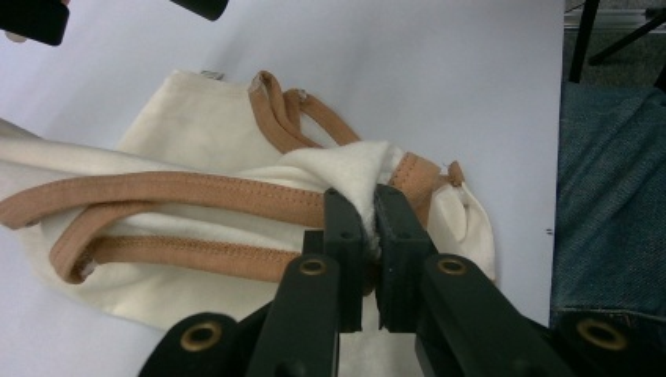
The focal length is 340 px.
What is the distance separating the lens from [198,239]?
13.6 cm

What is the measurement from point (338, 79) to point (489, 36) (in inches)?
3.86

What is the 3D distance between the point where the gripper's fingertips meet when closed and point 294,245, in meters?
0.029

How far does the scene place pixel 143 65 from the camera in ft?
0.864

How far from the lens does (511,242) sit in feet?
0.505

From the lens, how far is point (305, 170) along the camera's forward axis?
136mm

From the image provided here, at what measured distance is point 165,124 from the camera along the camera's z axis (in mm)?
226

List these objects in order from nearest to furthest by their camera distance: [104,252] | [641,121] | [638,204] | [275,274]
[275,274] → [104,252] → [638,204] → [641,121]

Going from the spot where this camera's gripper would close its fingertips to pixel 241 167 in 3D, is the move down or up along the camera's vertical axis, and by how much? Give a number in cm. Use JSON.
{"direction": "up", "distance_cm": 2.0}

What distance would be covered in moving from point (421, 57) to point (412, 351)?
0.556ft

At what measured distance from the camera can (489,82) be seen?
19.6 centimetres

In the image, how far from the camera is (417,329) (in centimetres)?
7.8

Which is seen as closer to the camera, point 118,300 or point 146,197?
point 146,197

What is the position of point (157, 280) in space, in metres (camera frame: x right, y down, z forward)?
(-0.086, 0.045, 0.168)

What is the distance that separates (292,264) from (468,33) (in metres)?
0.208

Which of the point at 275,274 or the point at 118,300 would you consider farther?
the point at 118,300

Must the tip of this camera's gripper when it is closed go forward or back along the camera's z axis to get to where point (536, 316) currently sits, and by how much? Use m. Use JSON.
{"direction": "forward", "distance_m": 0.025}

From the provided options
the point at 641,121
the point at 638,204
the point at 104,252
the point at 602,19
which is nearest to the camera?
the point at 104,252

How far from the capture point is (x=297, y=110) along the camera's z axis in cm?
20.4

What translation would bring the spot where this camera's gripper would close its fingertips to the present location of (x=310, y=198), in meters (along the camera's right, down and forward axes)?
(-0.017, -0.004, 0.006)

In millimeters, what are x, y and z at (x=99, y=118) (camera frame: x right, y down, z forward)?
(-168, -51, 245)

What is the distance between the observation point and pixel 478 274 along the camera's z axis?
0.224ft

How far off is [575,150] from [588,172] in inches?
0.66

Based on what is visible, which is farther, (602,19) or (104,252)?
(602,19)

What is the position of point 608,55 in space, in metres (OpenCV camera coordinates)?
(0.814, -0.393, 0.995)

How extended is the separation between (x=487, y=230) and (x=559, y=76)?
0.364 ft

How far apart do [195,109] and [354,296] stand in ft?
0.632
